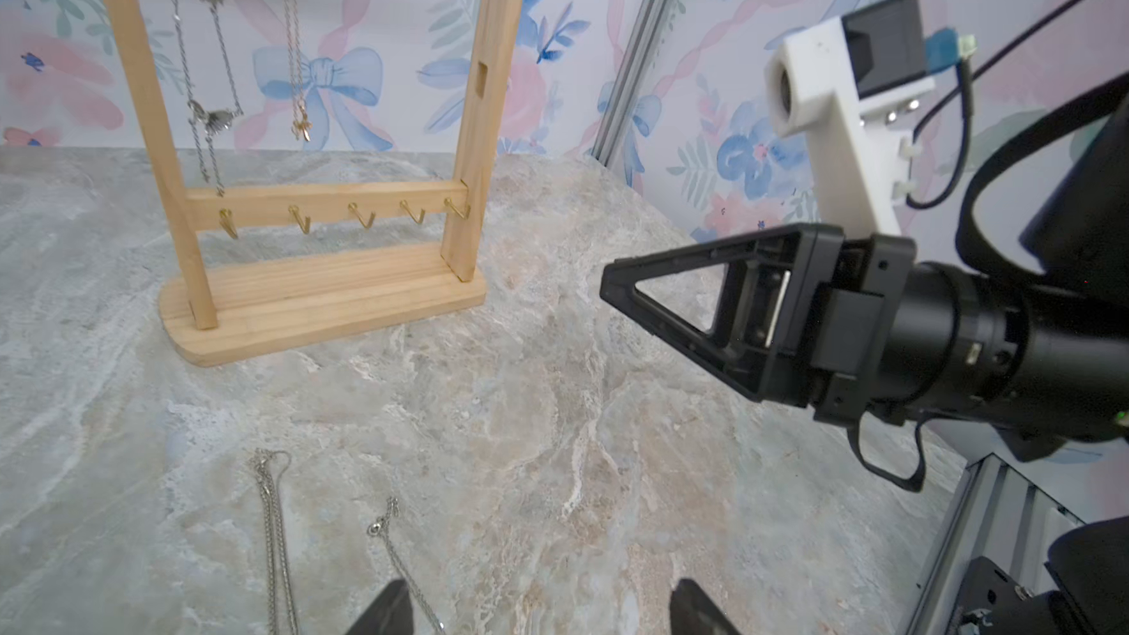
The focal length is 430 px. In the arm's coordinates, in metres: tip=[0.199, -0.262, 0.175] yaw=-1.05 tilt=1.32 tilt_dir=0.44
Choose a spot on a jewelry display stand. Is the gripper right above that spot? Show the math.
Jewelry display stand: at (235, 312)
Where the gripper would land: below the image
Error right in the image ≈ -0.191 m
Error up in the image ≈ 0.217 m
Image right, in the arm's axes = (cos(yaw), sin(yaw)) = (cos(-1.05), sin(-1.05)) = (0.498, -0.867)
Image up, in the arm's axes = (-sin(yaw), cos(yaw)) = (0.867, 0.498)
Move = error right × image right + error up × image up = -0.191 × (0.498, -0.867) + 0.217 × (0.867, 0.498) = (0.093, 0.274) m
Target = tip + move = (0.199, -0.262) + (0.093, 0.274) = (0.292, 0.012) m
Distance to move = √(0.093² + 0.274²) = 0.289 m
Lined up (within 0.02 m)? 0.289 ≥ 0.02, so no
